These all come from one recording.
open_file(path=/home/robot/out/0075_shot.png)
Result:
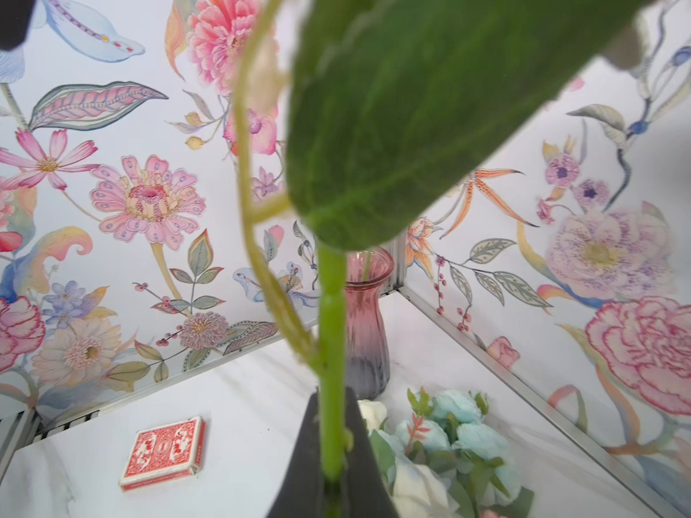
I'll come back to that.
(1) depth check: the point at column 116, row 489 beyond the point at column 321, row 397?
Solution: yes
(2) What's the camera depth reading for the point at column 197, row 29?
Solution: Maybe 36.5 centimeters.
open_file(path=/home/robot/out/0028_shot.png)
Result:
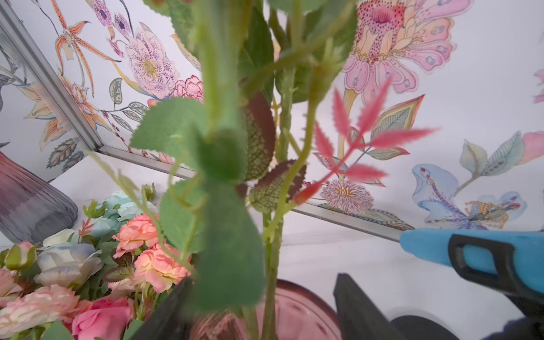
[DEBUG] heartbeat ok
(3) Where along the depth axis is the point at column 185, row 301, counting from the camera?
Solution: It's about 8.5 centimeters away.
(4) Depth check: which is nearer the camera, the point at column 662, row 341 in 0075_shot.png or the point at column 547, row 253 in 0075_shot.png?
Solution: The nearer one is the point at column 662, row 341 in 0075_shot.png.
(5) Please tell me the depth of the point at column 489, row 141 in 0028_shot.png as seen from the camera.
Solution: Around 26.8 centimeters.
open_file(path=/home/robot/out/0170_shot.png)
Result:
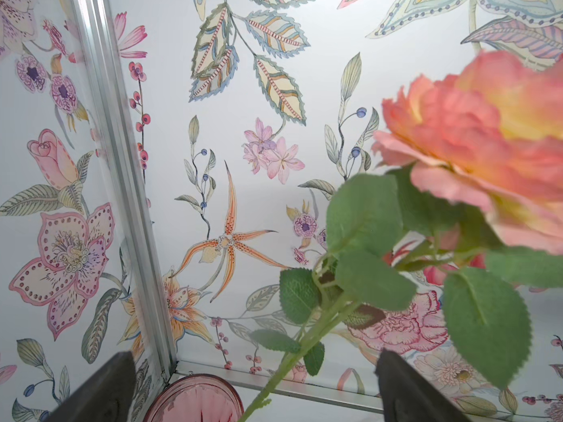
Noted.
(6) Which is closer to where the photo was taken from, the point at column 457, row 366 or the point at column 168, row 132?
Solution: The point at column 168, row 132 is nearer.
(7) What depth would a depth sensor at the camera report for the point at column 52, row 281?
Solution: It's 31.5 centimeters away.
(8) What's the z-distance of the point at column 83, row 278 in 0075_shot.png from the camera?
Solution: 42.9 centimeters or so.
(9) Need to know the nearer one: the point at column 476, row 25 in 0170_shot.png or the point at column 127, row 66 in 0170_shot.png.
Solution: That would be the point at column 476, row 25 in 0170_shot.png.
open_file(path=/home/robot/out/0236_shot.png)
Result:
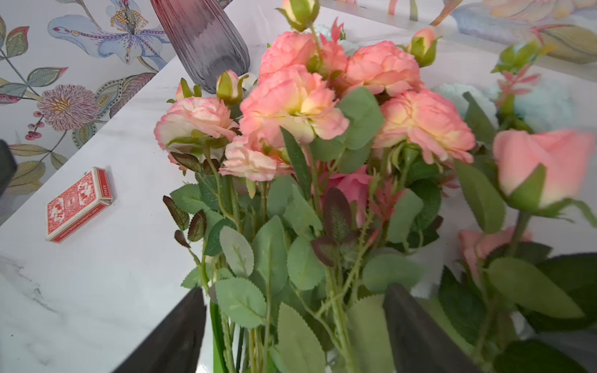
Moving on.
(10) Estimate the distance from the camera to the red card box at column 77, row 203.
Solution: Somewhere near 35.5 centimeters.
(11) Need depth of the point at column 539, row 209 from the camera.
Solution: 16.8 centimeters from the camera.
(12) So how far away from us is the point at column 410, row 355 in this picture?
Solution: Around 8.7 centimeters.
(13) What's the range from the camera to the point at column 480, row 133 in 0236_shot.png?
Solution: Estimated at 19.4 centimeters.
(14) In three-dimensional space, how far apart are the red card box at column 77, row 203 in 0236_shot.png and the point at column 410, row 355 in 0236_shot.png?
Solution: Around 45.1 centimeters, point to point.
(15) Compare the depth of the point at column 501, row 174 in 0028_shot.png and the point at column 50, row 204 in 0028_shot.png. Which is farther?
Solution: The point at column 50, row 204 in 0028_shot.png, I'd say.
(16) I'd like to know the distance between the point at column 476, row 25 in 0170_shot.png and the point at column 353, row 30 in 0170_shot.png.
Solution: I'd say 13.0 centimeters.
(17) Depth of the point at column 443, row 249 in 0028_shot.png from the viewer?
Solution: Approximately 19.4 centimeters.
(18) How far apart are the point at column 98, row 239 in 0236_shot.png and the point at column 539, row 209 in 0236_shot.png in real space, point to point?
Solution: That's roughly 47.9 centimeters.
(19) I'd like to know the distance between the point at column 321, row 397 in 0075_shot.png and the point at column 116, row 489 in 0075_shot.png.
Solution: roughly 47.9 centimeters
